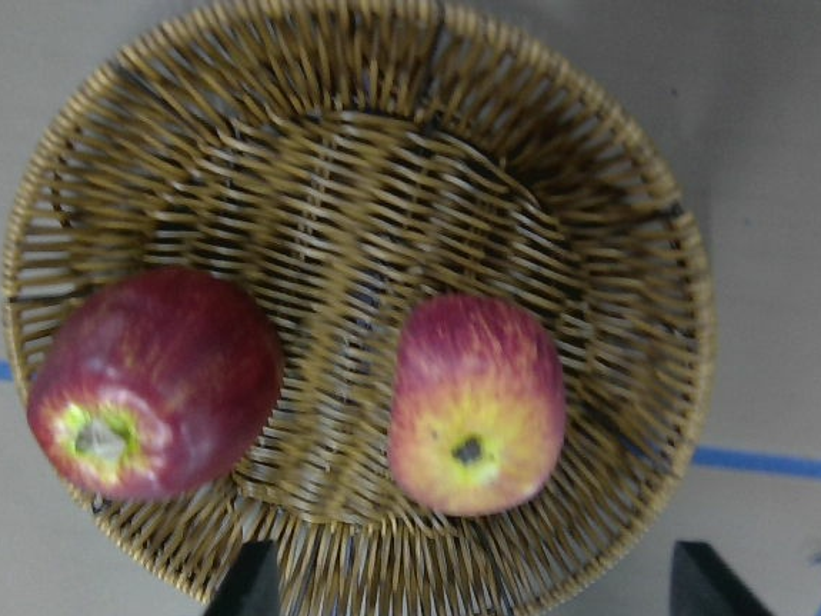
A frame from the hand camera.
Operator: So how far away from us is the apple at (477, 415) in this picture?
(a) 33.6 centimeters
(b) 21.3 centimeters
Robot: (b)
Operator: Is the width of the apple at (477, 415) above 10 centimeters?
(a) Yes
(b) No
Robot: (b)
